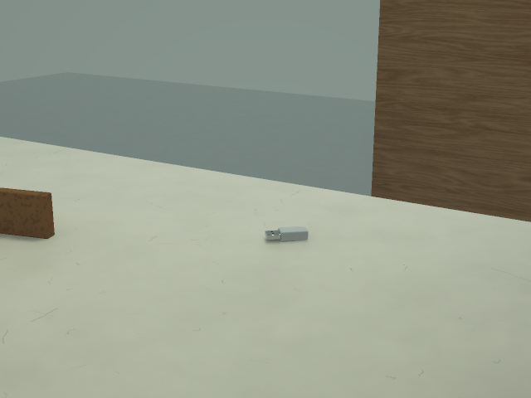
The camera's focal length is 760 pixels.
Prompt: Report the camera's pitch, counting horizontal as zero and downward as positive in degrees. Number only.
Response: 17

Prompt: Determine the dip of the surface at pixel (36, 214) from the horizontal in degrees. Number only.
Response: 90

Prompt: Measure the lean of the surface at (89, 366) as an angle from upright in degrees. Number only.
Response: 90

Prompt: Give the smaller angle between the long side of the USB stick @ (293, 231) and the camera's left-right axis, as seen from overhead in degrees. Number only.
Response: 10

